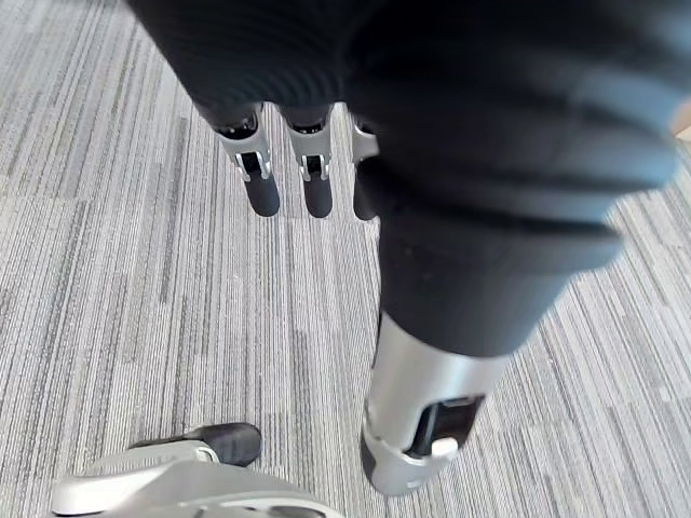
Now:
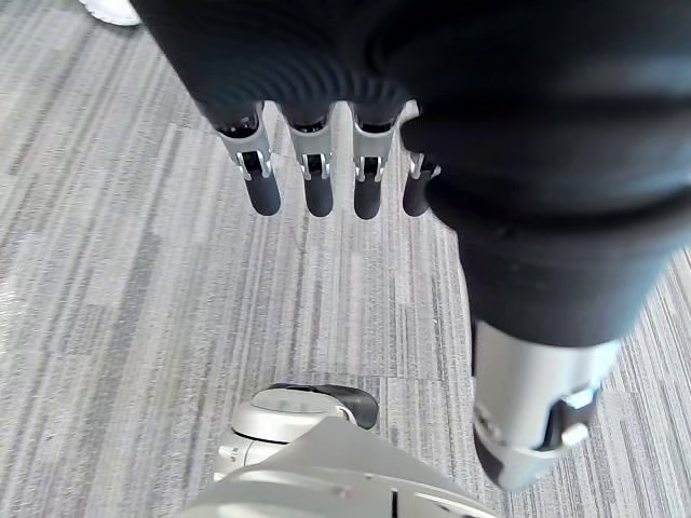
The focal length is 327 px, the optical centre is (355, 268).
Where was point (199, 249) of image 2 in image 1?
[334, 330]
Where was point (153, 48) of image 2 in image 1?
hidden
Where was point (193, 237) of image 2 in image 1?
[327, 319]
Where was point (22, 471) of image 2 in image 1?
out of view
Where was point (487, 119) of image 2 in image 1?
on the gripper
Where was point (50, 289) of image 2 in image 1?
[231, 398]
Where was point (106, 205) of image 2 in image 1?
[251, 306]
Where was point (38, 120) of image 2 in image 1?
[172, 236]
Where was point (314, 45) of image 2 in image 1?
on the gripper
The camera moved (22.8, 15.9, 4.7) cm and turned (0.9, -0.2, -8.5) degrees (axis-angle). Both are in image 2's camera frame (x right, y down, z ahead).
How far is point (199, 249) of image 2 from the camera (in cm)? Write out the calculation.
Match in image 1: (334, 330)
Lens distortion: small
Corrected for the turn = (334, 330) rotated by (-0.9, 0.2, 8.5) degrees = (326, 332)
Shift in x = 326 − 199 = 127 px
Pixels from centre = 326 − 355 = -29 px
Depth = (focal length × move right − pixels from centre × move ahead) / shift = (327 × 22.8 − (-29) × 4.7) / 127 = (7455.6 − (-136.3)) / 127 = 7591.9 / 127 = 59.8 cm
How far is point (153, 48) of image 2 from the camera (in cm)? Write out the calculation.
Match in image 1: hidden, so can't triangulate
Estimated depth ≈ 70.9 cm
